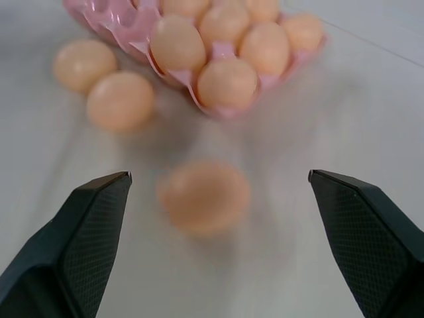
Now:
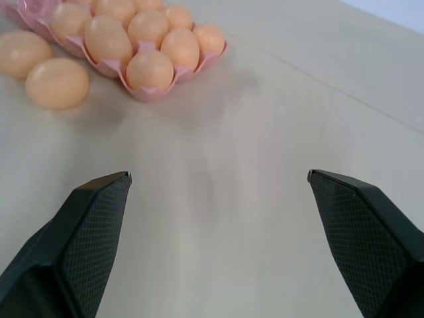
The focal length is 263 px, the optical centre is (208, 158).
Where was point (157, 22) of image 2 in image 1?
[236, 16]
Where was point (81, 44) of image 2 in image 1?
[146, 52]
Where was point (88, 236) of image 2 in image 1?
on the gripper
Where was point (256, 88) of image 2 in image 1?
[361, 96]
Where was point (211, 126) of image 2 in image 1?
[300, 153]
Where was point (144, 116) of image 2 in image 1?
[217, 137]
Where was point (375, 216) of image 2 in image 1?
on the gripper
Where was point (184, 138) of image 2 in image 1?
[265, 169]
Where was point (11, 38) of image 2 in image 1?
[75, 49]
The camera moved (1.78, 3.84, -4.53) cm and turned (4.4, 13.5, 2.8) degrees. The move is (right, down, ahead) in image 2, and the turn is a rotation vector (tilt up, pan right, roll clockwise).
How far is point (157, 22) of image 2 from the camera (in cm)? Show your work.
In image 1: (236, 16)
Lens distortion: small
Without the rotation = (236, 16) rotated by (-4.4, -13.5, -2.8) degrees = (168, 41)
Disparity in y = 41 - 22 = 19 px
Pixels from centre = 41 - 158 = -117 px
Depth = (focal length * move down - pixels from centre * move ahead) / disparity = (263 * 3.84 - (-117) * (-4.53)) / 19 = (1009.92 - 530.01) / 19 = 479.91 / 19 = 25.3 cm
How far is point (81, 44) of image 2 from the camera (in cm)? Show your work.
In image 1: (146, 52)
Lens distortion: small
Without the rotation = (146, 52) rotated by (-4.4, -13.5, -2.8) degrees = (73, 71)
Disparity in y = 71 - 44 = 27 px
Pixels from centre = 71 - 158 = -87 px
Depth = (focal length * move down - pixels from centre * move ahead) / disparity = (263 * 3.84 - (-87) * (-4.53)) / 27 = (1009.92 - 394.11) / 27 = 615.81 / 27 = 22.8 cm
